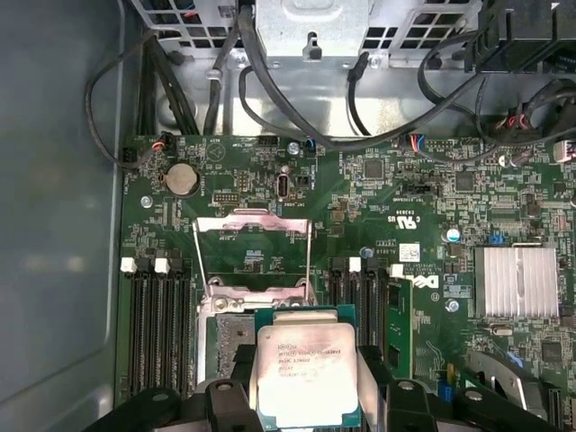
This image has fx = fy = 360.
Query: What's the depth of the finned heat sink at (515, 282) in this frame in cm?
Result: 21.3 centimeters
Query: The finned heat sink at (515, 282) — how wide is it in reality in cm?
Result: 4.7 centimeters
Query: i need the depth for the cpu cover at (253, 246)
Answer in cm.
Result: 22.8 centimeters
